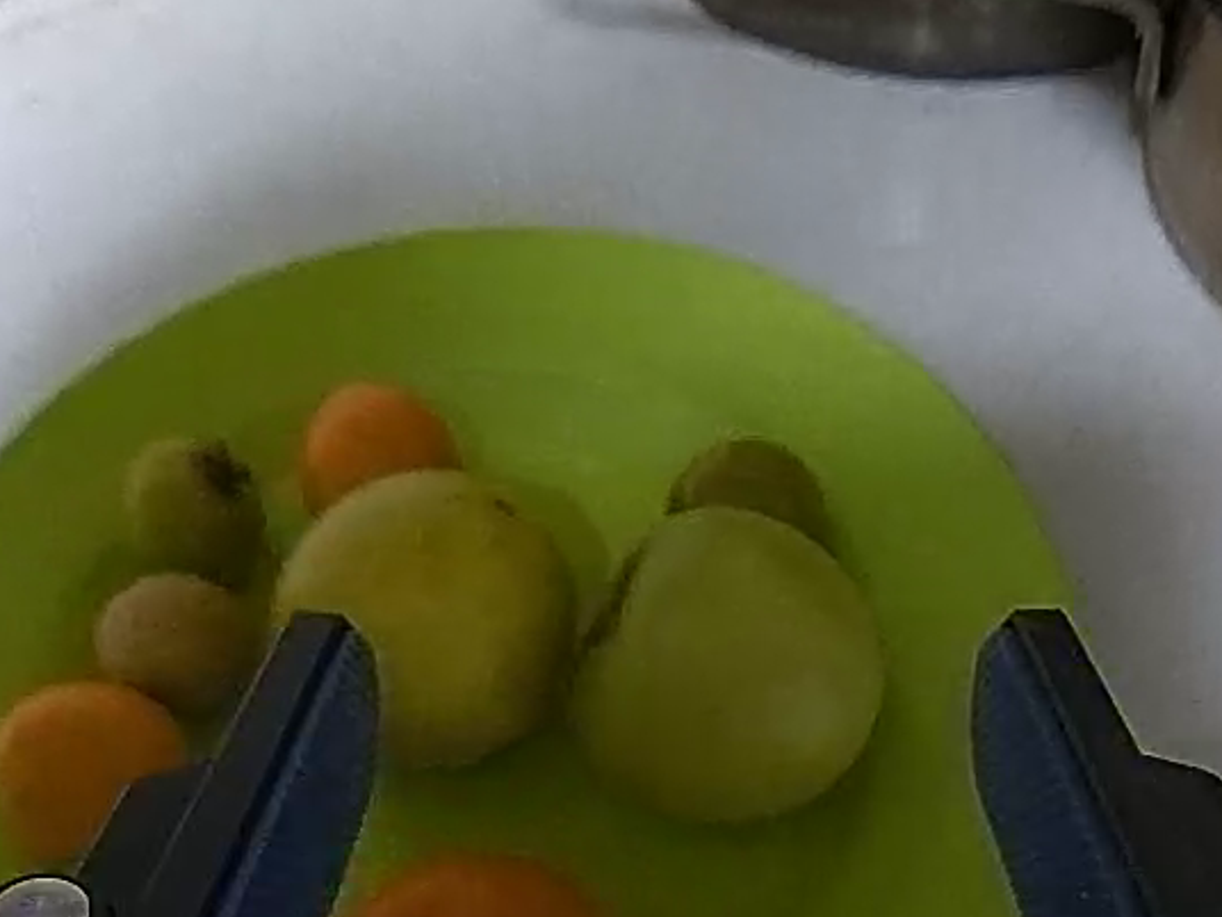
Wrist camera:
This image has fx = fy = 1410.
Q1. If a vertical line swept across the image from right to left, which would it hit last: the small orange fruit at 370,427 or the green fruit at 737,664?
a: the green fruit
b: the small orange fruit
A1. b

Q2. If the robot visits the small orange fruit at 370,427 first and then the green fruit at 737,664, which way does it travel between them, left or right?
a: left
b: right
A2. b

